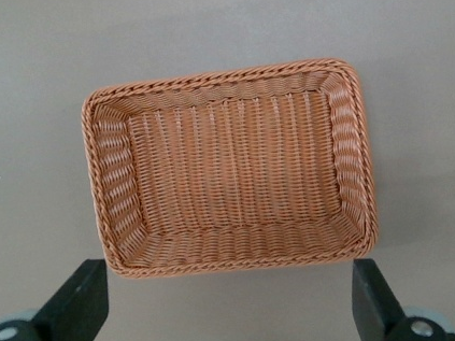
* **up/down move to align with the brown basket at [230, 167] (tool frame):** Down 4.6 cm.
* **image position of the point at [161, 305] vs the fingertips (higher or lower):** Lower.
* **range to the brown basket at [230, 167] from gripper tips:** 39.0 cm.
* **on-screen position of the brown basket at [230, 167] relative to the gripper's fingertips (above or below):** Above.
